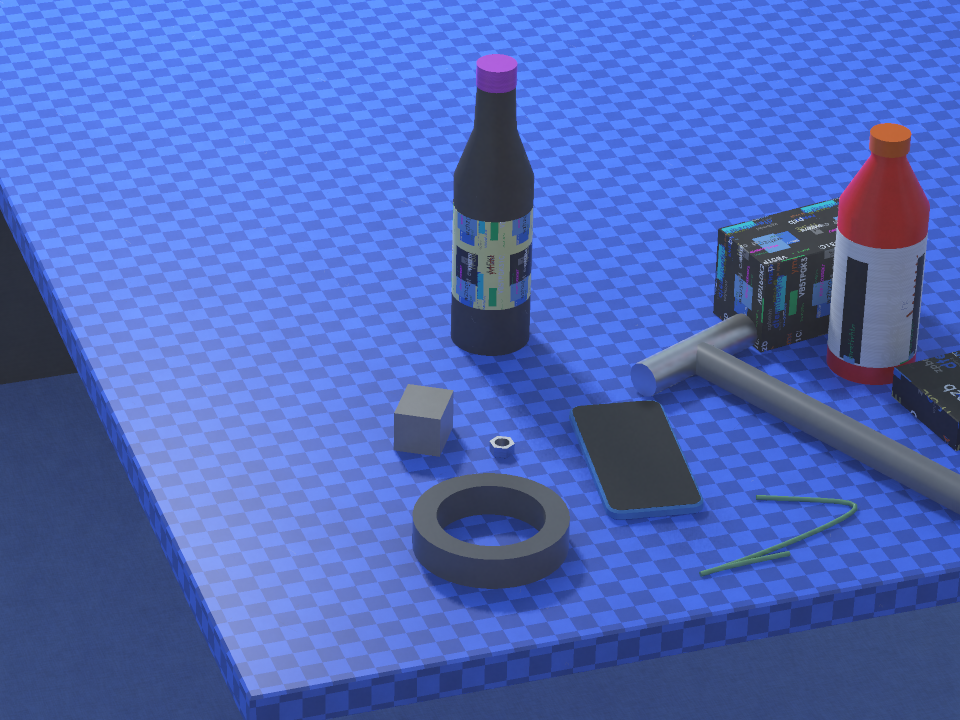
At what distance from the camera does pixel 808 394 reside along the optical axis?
2.73m

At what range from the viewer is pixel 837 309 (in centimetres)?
273.1

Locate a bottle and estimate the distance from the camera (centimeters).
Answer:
[878,264], 269.0 centimeters

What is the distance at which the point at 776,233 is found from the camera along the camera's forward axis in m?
2.79

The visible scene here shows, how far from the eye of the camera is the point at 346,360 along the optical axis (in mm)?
2758

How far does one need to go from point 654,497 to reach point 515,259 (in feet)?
0.80

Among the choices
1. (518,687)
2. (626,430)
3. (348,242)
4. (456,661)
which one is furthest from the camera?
(518,687)

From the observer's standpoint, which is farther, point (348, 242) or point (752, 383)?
point (348, 242)

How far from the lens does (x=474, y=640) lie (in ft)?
8.04

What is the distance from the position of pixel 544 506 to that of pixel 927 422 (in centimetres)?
32.2

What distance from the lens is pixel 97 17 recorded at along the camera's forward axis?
325.9cm

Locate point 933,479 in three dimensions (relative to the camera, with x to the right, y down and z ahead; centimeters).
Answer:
(32.1, 8.4, 259.2)

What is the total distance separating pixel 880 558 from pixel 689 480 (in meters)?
0.15

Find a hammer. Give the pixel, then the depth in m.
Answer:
[790, 406], 2.675 m

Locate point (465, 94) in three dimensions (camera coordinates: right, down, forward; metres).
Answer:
(-0.012, -0.228, 3.143)

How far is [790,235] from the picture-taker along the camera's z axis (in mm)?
2783

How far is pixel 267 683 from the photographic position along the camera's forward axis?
240.3cm

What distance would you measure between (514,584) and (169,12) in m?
0.95

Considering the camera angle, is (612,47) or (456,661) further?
(612,47)
